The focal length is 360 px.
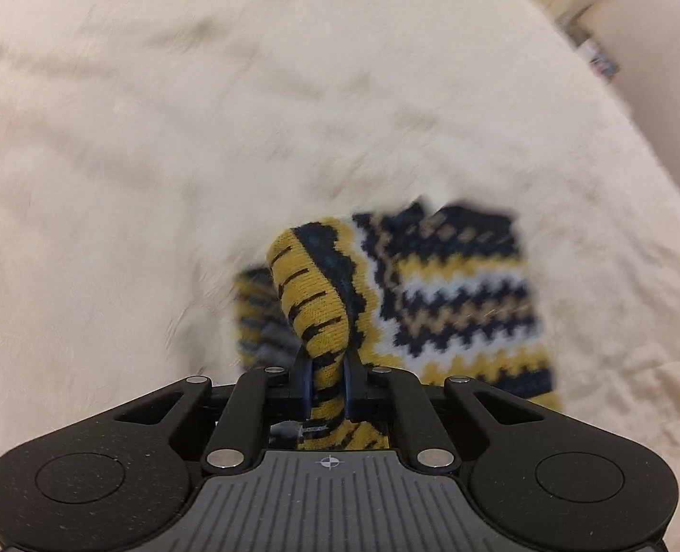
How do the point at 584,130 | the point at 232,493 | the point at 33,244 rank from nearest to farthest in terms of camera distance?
1. the point at 232,493
2. the point at 33,244
3. the point at 584,130

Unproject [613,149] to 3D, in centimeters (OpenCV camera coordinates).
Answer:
(61.8, -28.2, 58.8)

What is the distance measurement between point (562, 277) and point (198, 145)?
361 mm

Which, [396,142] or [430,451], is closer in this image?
[430,451]

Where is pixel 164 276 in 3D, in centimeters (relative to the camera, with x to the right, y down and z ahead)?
(-10.6, 0.0, 19.7)

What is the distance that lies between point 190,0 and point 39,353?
441mm

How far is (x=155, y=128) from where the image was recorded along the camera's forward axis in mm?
234

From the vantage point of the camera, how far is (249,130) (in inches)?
10.40

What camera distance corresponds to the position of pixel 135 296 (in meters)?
0.19

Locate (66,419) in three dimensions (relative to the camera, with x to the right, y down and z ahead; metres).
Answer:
(-0.153, 0.081, 0.144)

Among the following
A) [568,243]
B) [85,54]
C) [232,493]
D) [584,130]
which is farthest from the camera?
[584,130]

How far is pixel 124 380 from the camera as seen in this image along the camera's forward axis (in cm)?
16.7

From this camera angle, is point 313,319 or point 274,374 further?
point 313,319

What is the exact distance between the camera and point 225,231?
0.733ft

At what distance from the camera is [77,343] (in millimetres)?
163

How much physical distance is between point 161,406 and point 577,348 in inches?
13.59

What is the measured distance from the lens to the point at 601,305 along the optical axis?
32.8 centimetres

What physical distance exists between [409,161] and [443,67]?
24.7cm

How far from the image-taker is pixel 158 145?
0.23 metres

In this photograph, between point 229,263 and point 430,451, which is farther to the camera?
point 229,263

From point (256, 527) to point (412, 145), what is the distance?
33.7cm

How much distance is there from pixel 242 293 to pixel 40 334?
0.13 m

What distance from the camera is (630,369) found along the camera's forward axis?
0.30 meters
